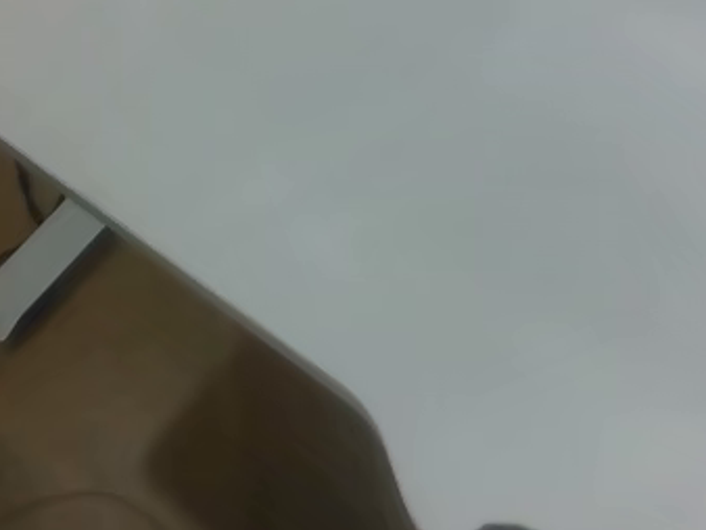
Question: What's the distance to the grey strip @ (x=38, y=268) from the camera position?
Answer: 1.738 meters.

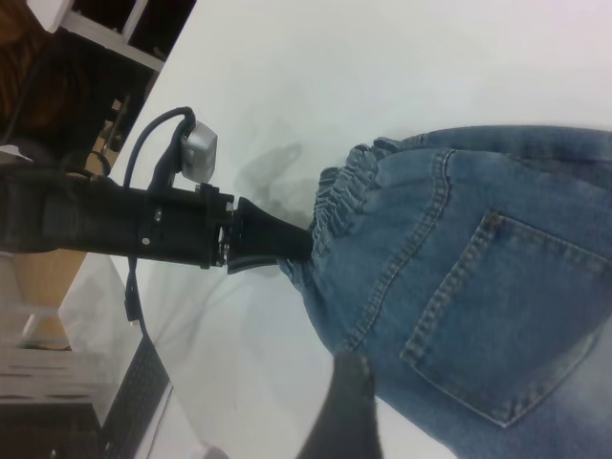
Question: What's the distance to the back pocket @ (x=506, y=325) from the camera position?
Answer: 0.355 meters.

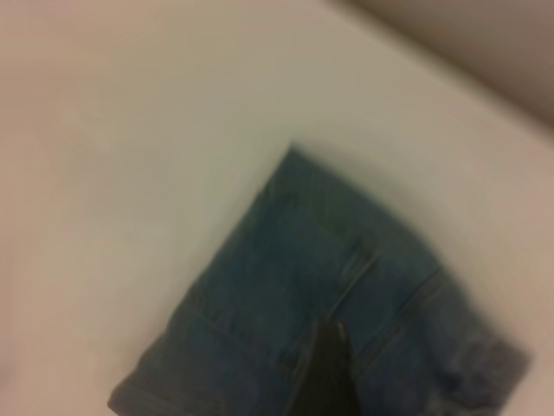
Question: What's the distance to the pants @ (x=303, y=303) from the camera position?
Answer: 0.437 meters.

